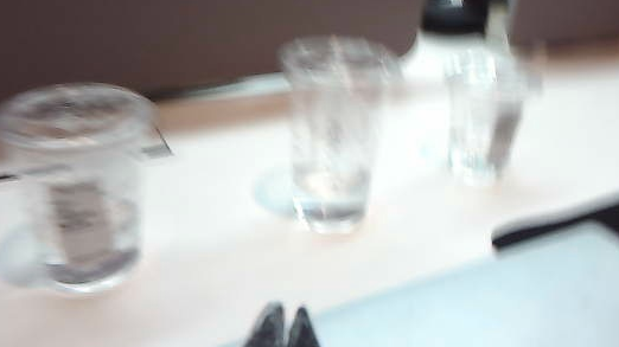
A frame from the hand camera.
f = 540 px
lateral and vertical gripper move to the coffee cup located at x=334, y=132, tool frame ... right: 0.2 cm, down: 14.2 cm
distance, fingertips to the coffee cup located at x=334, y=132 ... 33.3 cm
